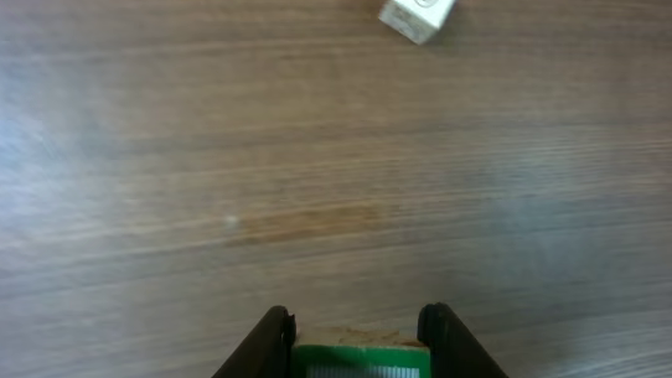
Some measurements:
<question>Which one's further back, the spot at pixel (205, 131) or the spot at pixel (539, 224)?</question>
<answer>the spot at pixel (539, 224)</answer>
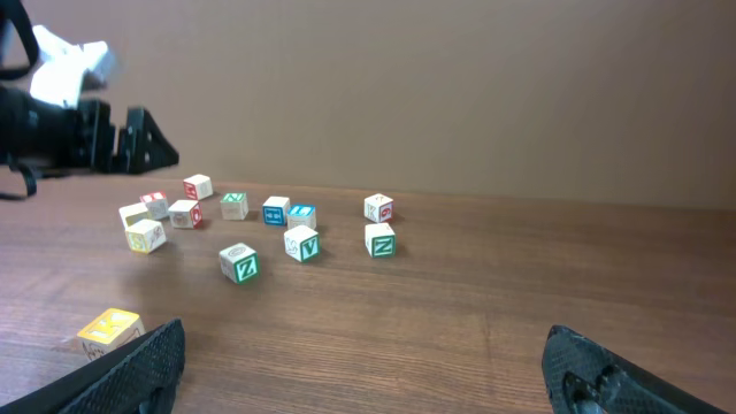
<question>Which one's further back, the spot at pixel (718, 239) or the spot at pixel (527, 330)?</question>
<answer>the spot at pixel (718, 239)</answer>
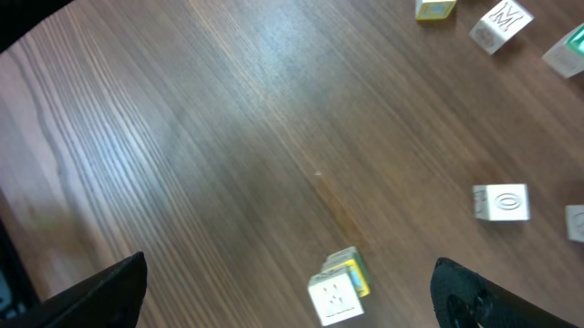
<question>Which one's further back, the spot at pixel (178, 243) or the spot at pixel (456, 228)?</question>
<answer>the spot at pixel (178, 243)</answer>
